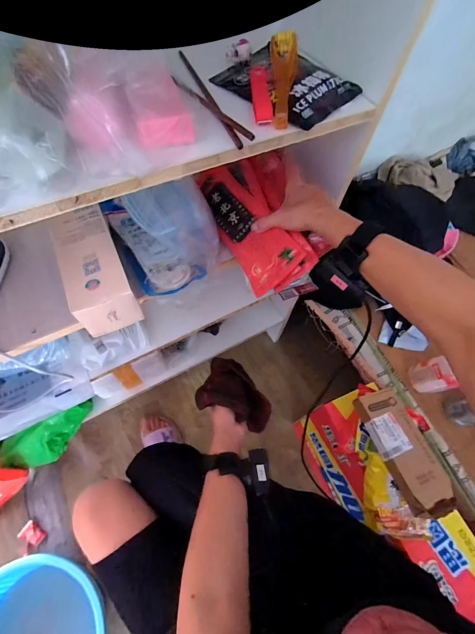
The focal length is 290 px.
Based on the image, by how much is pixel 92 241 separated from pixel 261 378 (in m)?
0.75

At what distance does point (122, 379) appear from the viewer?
741 millimetres

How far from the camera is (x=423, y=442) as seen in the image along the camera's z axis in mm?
590

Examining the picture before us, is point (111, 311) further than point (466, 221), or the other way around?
point (466, 221)

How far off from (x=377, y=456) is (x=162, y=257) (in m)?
0.57

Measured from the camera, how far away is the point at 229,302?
0.70 metres

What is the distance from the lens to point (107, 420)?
37.22 inches

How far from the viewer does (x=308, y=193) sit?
40.1 centimetres

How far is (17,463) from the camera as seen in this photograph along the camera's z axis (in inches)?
25.50

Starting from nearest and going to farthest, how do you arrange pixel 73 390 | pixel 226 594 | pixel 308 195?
pixel 226 594 < pixel 308 195 < pixel 73 390

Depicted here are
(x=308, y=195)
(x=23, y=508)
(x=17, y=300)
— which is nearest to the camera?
(x=308, y=195)

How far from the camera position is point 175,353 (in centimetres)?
82.5

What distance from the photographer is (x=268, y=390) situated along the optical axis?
3.288 ft

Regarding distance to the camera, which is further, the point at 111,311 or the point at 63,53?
the point at 111,311

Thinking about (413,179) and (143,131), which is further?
(413,179)

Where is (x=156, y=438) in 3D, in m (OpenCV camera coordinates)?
(-0.256, 0.384, 0.903)

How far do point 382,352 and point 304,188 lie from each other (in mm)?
595

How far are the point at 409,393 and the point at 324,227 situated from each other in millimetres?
640

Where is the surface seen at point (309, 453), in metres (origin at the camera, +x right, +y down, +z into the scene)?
(0.222, 0.426, 0.887)

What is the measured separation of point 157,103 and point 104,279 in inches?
8.50

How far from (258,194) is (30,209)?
1.050 feet

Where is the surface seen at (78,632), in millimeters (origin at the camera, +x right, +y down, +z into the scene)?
(-408, 811, 733)

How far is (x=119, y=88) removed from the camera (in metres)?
0.24
